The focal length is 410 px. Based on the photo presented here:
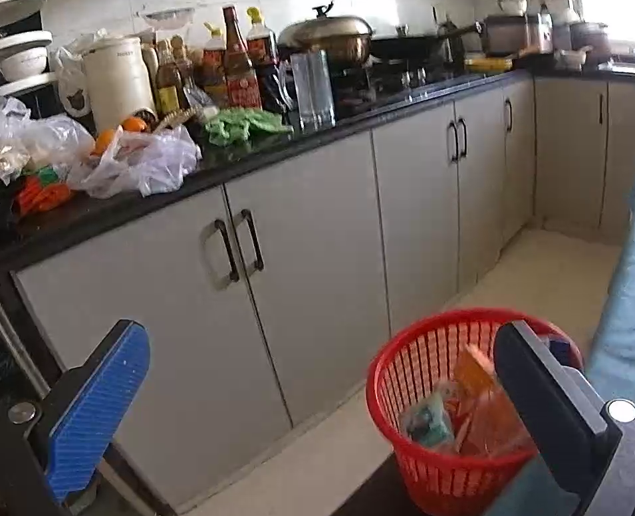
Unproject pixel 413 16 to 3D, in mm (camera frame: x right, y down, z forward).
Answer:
(463, -1134, 1657)

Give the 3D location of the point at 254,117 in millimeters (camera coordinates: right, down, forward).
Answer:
(-134, -293, 815)

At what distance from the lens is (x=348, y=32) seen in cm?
100.8

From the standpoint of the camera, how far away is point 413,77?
1147mm

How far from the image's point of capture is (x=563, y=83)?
1401 millimetres

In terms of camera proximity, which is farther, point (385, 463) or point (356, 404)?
point (356, 404)

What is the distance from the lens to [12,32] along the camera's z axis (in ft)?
2.208

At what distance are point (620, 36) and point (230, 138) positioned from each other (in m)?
2.097

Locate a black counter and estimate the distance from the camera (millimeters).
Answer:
[258,161], 724 millimeters

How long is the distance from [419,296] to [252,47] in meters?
0.870

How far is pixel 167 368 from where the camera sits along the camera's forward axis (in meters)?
0.719

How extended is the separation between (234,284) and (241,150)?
25.2 cm

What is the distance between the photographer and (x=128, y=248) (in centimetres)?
60.9

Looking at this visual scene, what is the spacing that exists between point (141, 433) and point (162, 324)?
0.823 feet

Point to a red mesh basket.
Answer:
[431,481]

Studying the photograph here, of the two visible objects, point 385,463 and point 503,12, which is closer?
point 385,463

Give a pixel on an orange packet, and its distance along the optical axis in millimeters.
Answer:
(478, 371), 400 millimeters

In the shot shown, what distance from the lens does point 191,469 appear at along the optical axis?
2.709 ft

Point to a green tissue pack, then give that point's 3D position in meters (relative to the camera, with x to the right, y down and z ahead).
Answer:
[425, 421], at (0.105, 0.164, 0.373)

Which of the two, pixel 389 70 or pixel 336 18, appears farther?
pixel 389 70

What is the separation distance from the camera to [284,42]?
100.5 centimetres
